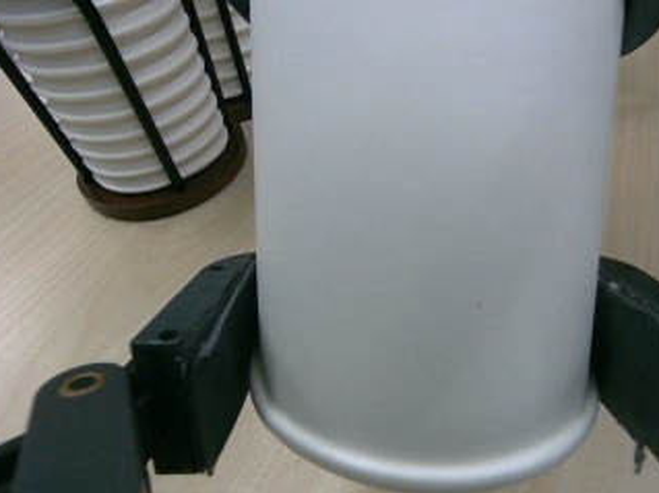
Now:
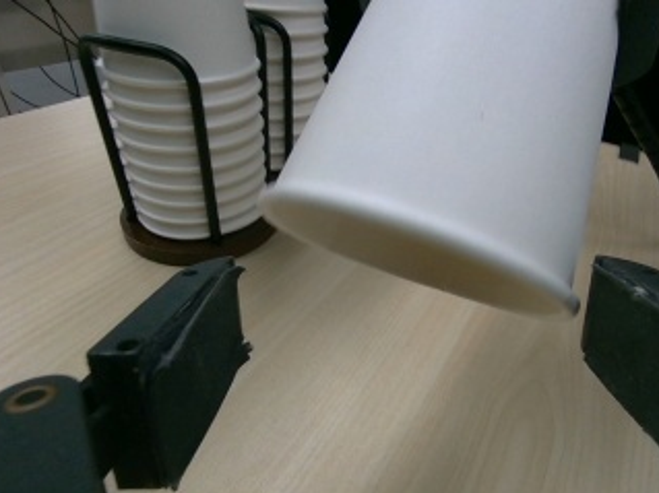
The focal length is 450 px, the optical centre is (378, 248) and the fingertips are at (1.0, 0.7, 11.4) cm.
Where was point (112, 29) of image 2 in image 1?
out of view
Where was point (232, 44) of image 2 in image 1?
out of view
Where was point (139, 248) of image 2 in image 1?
[103, 210]
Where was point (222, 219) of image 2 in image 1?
[179, 165]
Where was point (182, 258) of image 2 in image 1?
[149, 212]
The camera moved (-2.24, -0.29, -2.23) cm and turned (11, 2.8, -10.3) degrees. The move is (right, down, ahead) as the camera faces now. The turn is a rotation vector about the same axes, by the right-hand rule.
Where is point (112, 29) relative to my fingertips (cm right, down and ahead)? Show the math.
Same point in image 1: out of view, so can't triangulate
Depth by eye ≈ 21.1 cm
Right of the camera ≈ -12.6 cm
Down from the camera ≈ -10.4 cm
Offset = (right, down, depth) − fingertips = (-12.6, -10.4, 21.1) − (1.0, 0.7, 11.4) = (-13.6, -11.1, 9.7) cm
Between the fingers? no
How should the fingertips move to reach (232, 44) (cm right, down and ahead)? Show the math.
Same point in image 1: out of view, so can't triangulate
Depth by eye ≈ 23.1 cm
Right of the camera ≈ -7.6 cm
Down from the camera ≈ -10.6 cm
Offset = (right, down, depth) − fingertips = (-7.6, -10.6, 23.1) − (1.0, 0.7, 11.4) = (-8.6, -11.3, 11.7) cm
Between the fingers? no
